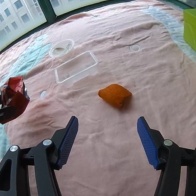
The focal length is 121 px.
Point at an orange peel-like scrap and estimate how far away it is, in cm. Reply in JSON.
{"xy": [115, 95], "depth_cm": 17.7}
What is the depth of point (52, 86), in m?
0.247
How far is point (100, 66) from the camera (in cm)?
24.8
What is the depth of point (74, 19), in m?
0.465
